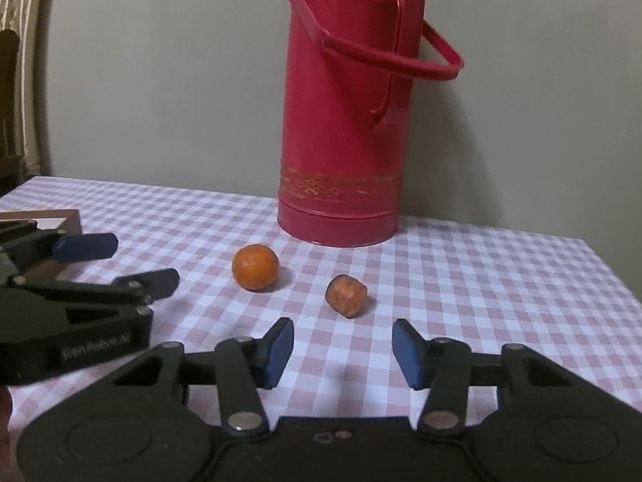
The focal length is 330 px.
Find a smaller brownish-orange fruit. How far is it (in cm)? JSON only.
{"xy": [254, 266], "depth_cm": 27.4}
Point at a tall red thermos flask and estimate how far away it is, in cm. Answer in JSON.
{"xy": [358, 26], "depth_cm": 26.9}
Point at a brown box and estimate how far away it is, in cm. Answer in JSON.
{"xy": [65, 220], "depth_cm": 27.3}
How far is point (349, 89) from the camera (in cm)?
29.8
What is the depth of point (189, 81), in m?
0.466
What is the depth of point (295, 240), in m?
0.379
